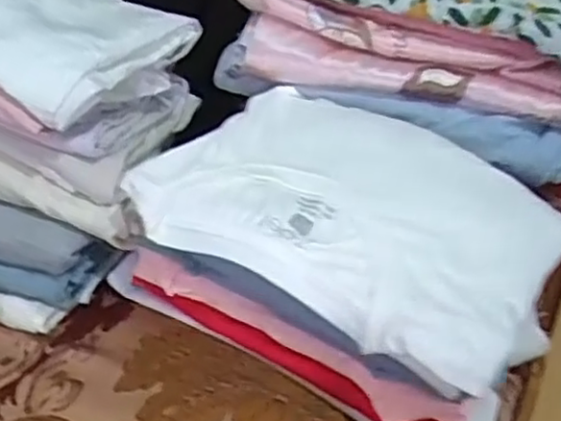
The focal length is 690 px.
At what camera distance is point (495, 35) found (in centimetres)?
54.4

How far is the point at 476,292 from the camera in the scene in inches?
16.94

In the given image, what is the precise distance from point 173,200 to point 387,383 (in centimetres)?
19.1

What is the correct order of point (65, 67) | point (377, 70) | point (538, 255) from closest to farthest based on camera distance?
1. point (538, 255)
2. point (65, 67)
3. point (377, 70)

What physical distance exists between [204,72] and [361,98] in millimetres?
309

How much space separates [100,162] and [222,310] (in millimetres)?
160

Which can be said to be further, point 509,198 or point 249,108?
point 249,108

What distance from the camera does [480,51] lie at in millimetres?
554

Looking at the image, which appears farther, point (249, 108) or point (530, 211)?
point (249, 108)

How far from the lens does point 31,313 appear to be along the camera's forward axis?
21.55 inches

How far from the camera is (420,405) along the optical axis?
0.43 m

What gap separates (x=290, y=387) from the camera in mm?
476

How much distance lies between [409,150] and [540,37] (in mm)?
136

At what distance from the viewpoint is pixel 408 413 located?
0.43 metres

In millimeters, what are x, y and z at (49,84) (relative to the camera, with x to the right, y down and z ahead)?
(-164, -90, 499)

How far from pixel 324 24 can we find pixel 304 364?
11.26 inches

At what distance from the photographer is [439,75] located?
567 millimetres

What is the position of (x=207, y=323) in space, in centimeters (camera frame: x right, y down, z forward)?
(-5.3, 8.3, 51.3)

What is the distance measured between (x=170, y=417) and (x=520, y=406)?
0.27m

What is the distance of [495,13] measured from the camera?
1.771ft

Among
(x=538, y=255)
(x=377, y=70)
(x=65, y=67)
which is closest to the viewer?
(x=538, y=255)

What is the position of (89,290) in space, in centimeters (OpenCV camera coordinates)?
(-16.0, 6.8, 59.1)
